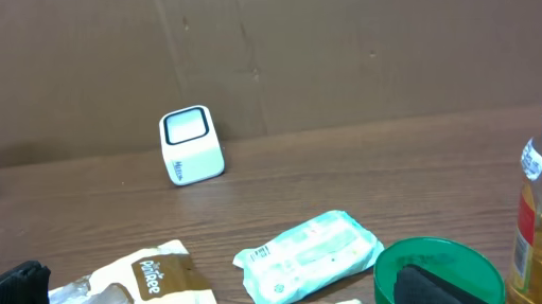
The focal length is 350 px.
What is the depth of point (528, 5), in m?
0.451
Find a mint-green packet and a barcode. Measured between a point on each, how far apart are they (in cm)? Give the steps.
Mint-green packet: pixel (326, 249), depth ≈ 31.8 cm
Barcode: pixel (522, 245), depth ≈ 22.1 cm
Difference across the image ≈ 10.5 cm
Depth difference = 31.8 − 22.1 = 9.7 cm
Distance = √(difference across the image² + depth difference²) = √(10.5² + 9.7²) = 14.3 cm
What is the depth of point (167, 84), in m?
0.658
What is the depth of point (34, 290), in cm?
8.8
